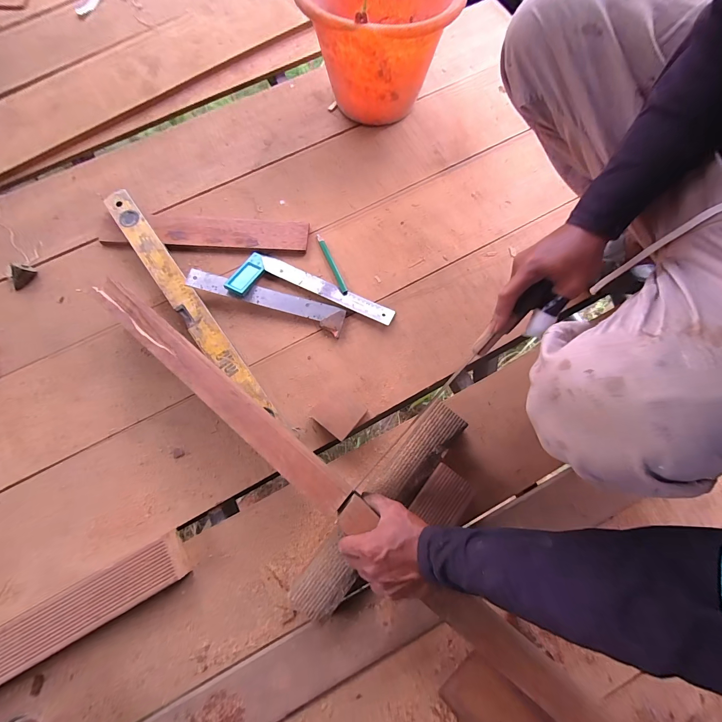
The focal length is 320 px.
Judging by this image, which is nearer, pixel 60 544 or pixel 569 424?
pixel 569 424

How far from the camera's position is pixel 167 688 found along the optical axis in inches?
18.87

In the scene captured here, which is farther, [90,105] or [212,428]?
[90,105]

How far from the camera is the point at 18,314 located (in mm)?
607

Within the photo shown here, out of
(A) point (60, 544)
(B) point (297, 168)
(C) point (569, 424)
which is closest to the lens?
(C) point (569, 424)

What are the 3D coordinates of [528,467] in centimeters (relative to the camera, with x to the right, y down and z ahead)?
(29.0, 18.5, 55.7)

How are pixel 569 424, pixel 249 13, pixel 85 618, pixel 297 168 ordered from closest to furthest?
pixel 569 424
pixel 85 618
pixel 297 168
pixel 249 13

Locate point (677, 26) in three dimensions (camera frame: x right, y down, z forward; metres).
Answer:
(0.318, -0.337, 0.322)

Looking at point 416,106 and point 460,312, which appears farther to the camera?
point 416,106

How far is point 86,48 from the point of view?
75.5 centimetres

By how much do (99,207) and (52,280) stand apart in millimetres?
175

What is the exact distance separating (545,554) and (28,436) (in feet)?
2.614

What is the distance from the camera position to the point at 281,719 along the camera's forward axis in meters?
0.470

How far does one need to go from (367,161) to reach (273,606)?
2.787 feet

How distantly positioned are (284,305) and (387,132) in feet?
1.505

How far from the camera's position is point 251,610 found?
0.501m

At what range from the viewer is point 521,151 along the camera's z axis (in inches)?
27.51

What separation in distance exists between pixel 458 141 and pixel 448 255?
0.937ft

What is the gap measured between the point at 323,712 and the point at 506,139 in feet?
3.600

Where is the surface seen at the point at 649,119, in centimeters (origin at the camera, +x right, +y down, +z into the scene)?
(29.0, -24.2, 32.2)

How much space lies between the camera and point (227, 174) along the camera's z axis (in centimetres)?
68.3

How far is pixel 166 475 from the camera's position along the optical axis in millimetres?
550

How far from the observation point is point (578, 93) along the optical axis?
0.377 m
